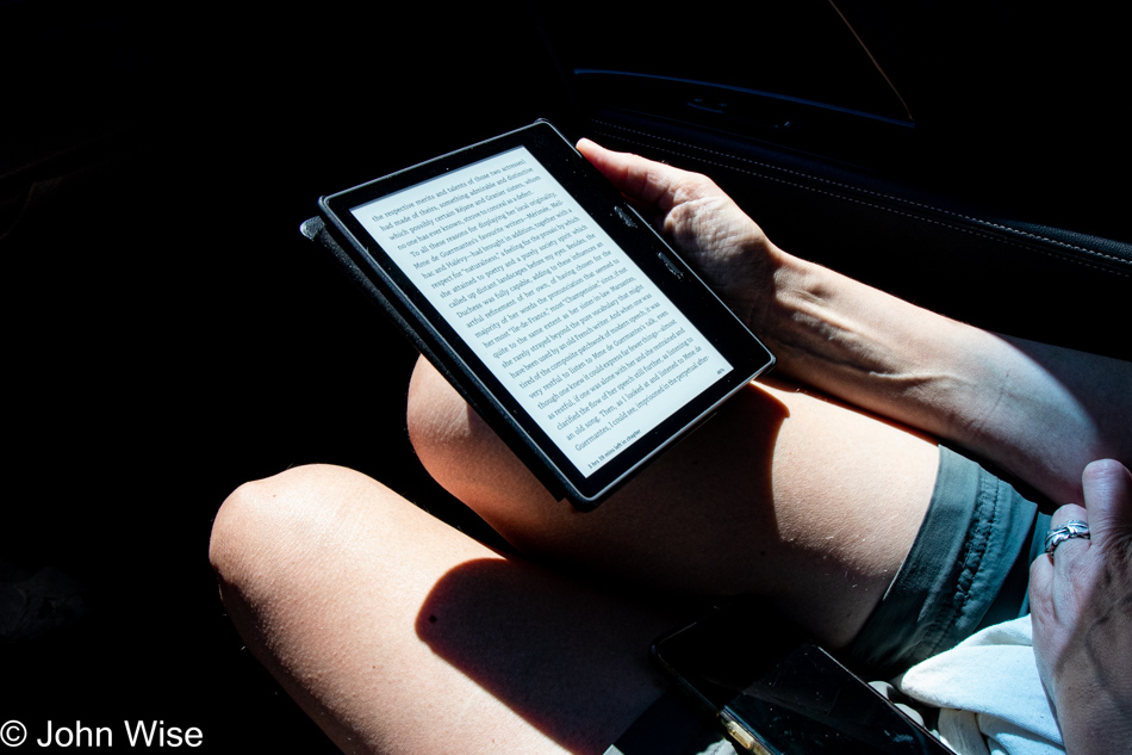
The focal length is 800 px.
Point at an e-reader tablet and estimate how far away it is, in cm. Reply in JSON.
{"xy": [548, 307], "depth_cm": 32.6}
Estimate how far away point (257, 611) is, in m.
0.34
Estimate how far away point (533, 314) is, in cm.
32.1
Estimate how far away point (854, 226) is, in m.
0.43
